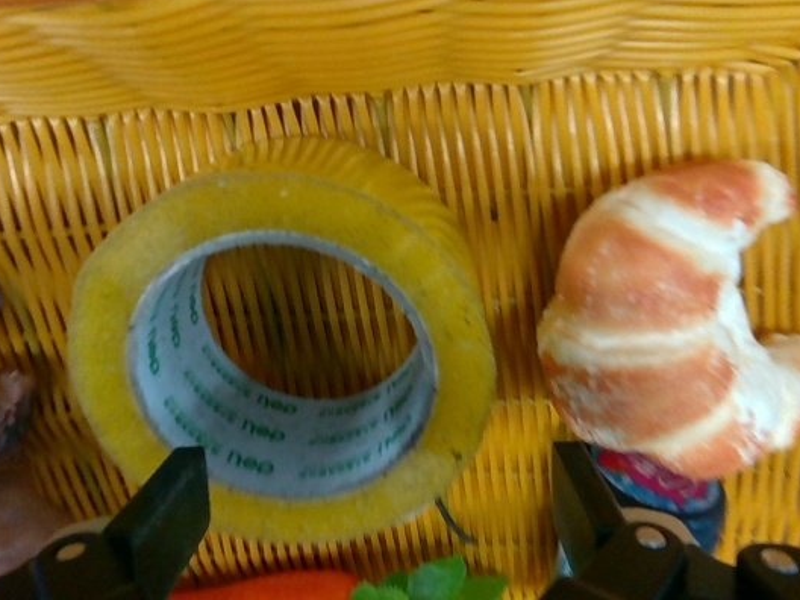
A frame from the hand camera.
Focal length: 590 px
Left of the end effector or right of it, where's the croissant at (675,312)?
Right

